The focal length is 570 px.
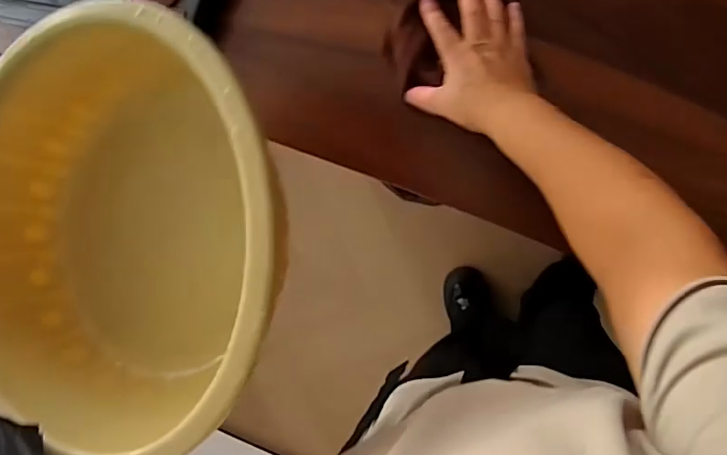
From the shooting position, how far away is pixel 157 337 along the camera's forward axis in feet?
1.684

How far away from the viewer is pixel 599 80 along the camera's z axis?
1.677ft

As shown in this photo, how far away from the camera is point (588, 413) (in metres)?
0.258

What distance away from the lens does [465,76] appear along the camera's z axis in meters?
0.512

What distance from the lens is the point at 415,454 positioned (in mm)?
298

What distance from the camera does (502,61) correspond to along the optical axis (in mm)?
516

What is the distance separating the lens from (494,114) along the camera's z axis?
19.04 inches

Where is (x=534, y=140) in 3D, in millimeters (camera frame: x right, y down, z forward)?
(138, -71, 441)

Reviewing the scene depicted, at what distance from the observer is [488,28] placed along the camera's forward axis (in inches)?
20.80

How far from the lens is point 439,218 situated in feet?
4.611
